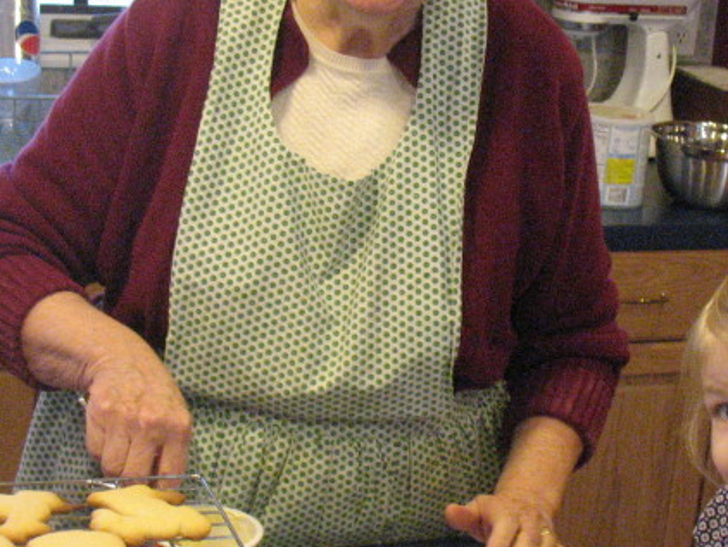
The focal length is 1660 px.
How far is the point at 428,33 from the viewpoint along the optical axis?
164 centimetres

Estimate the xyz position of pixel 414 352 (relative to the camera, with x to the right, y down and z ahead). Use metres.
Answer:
(0.05, 0.08, 1.59)

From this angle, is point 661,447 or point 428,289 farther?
point 661,447

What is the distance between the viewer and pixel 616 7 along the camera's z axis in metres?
3.14

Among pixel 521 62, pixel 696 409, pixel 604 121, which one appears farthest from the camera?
pixel 604 121

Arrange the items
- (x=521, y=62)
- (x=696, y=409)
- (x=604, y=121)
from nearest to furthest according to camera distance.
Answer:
(x=696, y=409) → (x=521, y=62) → (x=604, y=121)

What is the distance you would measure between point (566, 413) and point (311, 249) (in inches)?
12.4

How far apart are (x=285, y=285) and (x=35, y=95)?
1.42m

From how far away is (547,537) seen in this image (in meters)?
1.49

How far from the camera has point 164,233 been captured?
1.59 meters

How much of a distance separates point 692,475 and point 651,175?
60 centimetres

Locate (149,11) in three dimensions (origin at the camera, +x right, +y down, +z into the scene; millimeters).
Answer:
(-207, -254, 1626)

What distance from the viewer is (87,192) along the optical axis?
1.64 meters

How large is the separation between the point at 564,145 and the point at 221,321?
40cm

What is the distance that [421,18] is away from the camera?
5.42 ft

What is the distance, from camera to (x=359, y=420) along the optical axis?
1.63 metres

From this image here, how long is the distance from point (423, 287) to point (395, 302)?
0.03 meters

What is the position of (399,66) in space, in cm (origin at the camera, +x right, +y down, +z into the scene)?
(4, -21, 165)

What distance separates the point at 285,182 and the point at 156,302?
173 mm

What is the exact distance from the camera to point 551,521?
155cm

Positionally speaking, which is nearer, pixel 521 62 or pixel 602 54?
pixel 521 62

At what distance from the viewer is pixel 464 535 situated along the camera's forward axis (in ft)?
5.43

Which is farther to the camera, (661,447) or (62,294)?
(661,447)
